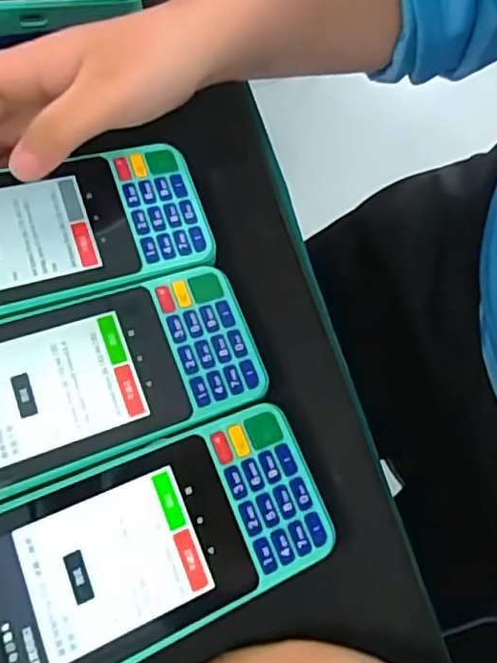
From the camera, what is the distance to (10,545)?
10.00 inches

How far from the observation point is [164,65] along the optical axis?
27.4cm

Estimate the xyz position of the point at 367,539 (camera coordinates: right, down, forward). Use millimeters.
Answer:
(55, 94, 296)

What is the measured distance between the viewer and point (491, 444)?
467 mm

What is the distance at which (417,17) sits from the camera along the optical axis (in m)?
0.333

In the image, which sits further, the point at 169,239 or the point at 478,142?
the point at 478,142

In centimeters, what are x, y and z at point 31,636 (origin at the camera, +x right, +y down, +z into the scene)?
(-8.0, 11.1, 24.5)

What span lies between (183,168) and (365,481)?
18.5cm

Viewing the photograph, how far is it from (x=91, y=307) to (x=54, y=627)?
131mm

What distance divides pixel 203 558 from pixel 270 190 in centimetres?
20.3

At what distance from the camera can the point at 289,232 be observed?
369 millimetres

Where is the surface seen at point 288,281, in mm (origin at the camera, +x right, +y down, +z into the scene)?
(23, -31, 360)

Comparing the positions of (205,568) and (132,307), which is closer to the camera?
(205,568)

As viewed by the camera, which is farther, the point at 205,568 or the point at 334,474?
the point at 334,474

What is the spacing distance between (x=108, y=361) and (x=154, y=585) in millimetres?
95

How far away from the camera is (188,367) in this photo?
29.3 cm

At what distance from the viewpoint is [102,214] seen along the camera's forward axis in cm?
31.1

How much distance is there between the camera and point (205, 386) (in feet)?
0.956

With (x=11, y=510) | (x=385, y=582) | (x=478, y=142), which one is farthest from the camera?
(x=478, y=142)

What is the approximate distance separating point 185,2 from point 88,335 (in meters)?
0.165

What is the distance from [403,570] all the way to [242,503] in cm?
8.1

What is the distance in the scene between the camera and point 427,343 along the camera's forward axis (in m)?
0.482

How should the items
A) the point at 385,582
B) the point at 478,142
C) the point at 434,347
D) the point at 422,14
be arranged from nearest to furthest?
the point at 385,582 < the point at 422,14 < the point at 434,347 < the point at 478,142
